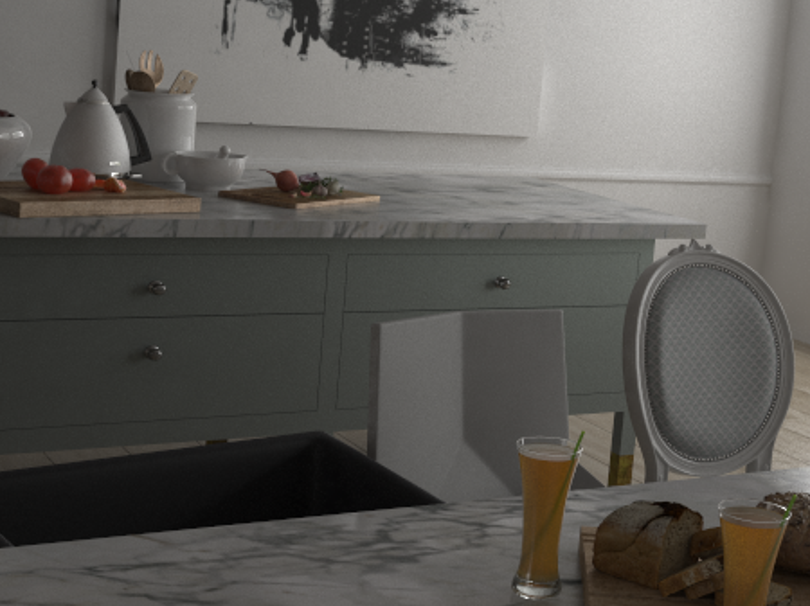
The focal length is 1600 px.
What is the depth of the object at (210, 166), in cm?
369.4
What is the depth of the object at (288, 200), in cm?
368.8
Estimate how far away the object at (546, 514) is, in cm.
171.2
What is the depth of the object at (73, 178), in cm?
324.0
